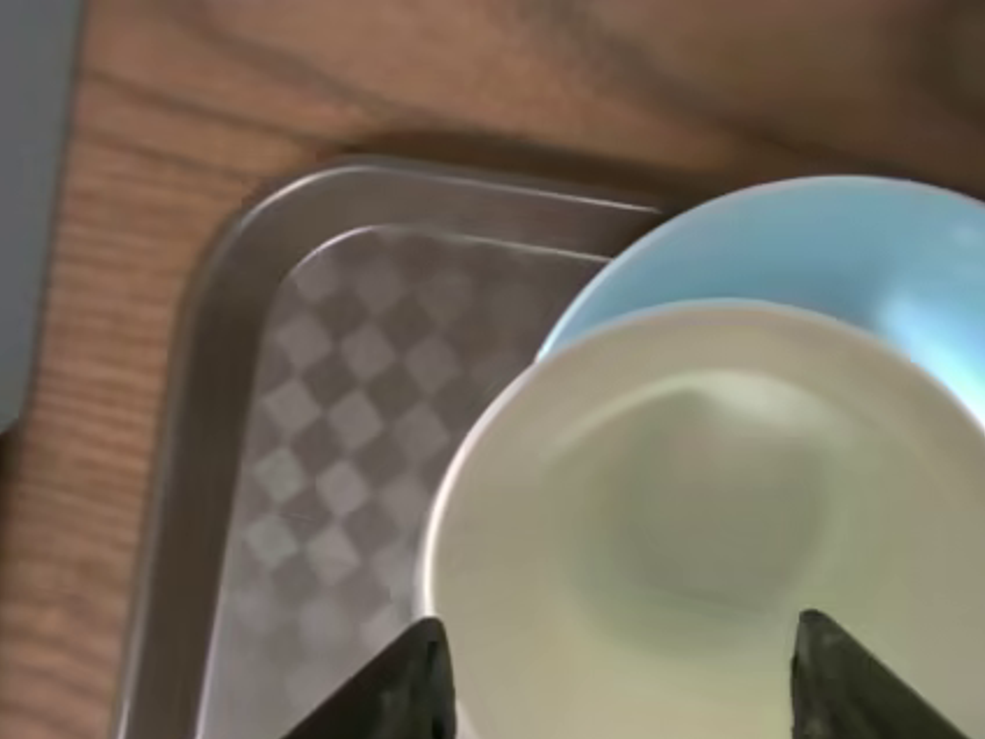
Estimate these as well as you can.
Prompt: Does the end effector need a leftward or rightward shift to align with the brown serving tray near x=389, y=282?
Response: Left

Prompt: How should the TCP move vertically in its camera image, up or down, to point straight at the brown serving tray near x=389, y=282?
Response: Up

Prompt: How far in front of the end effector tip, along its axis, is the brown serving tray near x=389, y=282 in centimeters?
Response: 11.8 cm

